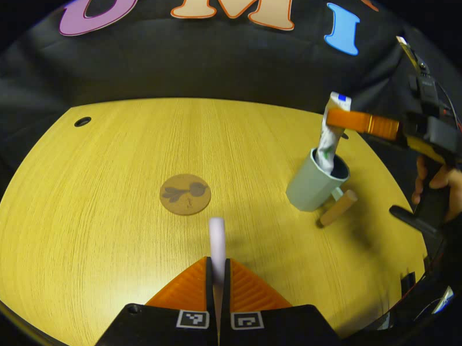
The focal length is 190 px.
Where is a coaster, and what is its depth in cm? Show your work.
Position in the image: (186, 190)
Opposite edges: (159, 194), (210, 194)
Apparent size = 210 - 159 = 51 px
True size ~ 7.9 cm
Distance from the camera = focal length * true size / apparent size = 190 * 7.9 / 51 = 29.4 cm
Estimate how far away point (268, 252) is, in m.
0.24
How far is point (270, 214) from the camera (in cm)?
28.6
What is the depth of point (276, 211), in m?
0.29
